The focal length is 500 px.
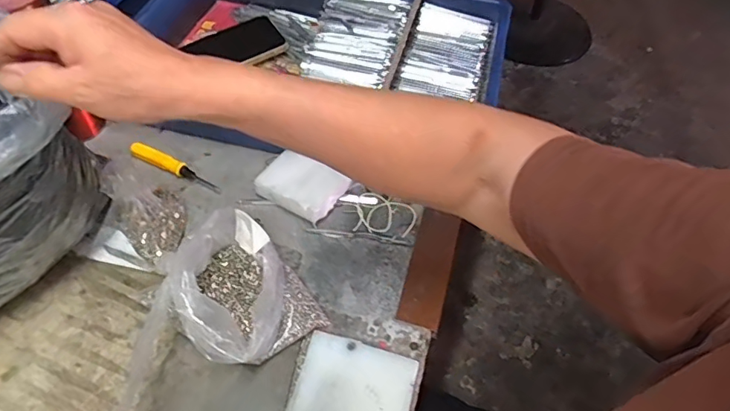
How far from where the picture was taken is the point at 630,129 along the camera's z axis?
1.420 meters

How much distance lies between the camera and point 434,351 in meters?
1.071

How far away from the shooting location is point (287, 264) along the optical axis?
476mm

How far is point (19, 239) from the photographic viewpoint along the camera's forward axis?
1.189ft

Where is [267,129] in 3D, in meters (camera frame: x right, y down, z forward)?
(-0.061, -0.047, 0.311)

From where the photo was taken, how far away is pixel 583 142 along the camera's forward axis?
285mm

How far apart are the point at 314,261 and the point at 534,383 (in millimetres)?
729

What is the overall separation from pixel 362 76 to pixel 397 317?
277mm

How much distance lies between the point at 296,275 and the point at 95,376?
0.182 metres

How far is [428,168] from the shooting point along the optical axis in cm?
31.5

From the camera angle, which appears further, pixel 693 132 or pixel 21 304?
pixel 693 132

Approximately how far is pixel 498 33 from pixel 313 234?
340 mm

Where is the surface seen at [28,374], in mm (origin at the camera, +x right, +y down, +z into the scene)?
(-273, 137, 404)

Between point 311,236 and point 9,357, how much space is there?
0.891 ft

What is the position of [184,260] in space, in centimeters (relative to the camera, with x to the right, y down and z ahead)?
(-15.1, 4.6, 41.7)

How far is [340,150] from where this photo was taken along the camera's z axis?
0.319 meters

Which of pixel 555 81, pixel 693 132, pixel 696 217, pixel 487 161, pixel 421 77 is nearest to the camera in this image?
pixel 696 217

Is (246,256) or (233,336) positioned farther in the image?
(246,256)

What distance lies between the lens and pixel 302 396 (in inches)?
15.61

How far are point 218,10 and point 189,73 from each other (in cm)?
47.3

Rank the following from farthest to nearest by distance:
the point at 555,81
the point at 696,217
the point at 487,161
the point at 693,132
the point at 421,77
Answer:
the point at 555,81 > the point at 693,132 > the point at 421,77 > the point at 487,161 > the point at 696,217

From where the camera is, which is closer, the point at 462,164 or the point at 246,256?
the point at 462,164

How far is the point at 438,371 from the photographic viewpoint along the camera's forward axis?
1040mm
